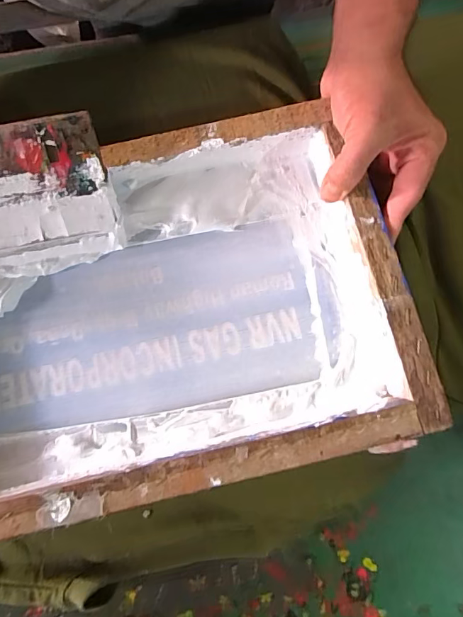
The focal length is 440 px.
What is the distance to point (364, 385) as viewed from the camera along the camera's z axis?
37.4cm

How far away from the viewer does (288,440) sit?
0.33 meters

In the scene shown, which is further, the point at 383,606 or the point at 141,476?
the point at 383,606

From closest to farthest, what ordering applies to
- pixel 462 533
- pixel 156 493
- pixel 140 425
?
1. pixel 156 493
2. pixel 140 425
3. pixel 462 533

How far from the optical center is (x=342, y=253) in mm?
385

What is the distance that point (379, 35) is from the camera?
0.31 m

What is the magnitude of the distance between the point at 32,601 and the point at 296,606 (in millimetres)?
201

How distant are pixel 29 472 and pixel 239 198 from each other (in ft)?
0.92

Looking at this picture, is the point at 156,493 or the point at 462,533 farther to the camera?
the point at 462,533

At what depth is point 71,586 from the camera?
336 millimetres

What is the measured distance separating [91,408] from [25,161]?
0.20 m

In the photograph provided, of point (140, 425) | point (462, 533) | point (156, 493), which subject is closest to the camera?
point (156, 493)

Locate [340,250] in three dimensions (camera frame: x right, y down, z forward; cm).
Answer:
(9.4, -5.4, 38.5)

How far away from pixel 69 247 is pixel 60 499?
0.627ft

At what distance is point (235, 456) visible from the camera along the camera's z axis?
322 millimetres

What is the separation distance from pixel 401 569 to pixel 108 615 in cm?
23.5

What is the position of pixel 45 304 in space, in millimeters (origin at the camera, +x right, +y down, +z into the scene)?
(-161, -5, 368)

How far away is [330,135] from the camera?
0.36 metres

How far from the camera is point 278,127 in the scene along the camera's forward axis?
355mm

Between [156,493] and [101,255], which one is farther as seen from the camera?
[101,255]

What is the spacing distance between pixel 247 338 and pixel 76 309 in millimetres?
147

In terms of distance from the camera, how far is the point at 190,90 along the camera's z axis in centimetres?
39.8

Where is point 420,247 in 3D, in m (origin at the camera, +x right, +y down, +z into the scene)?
(0.170, -0.059, 0.406)
